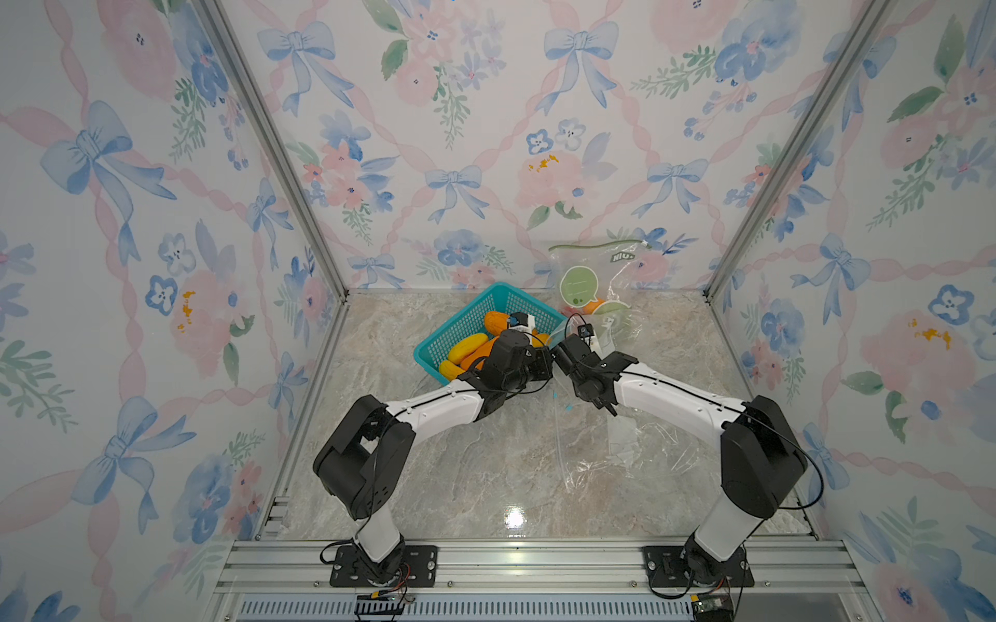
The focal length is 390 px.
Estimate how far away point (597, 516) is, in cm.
82.2
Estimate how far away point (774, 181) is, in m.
0.95
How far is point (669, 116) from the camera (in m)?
0.87
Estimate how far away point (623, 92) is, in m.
0.83
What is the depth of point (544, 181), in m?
0.98
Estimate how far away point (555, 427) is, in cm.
93.8
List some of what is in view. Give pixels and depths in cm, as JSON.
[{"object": "aluminium front rail", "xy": [830, 568], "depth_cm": 80.9}]
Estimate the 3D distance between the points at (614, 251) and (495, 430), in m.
0.53
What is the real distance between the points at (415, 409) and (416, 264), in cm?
74.2
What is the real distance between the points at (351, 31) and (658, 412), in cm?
89.1
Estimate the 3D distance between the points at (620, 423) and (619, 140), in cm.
67.6
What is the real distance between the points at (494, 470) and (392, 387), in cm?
34.7
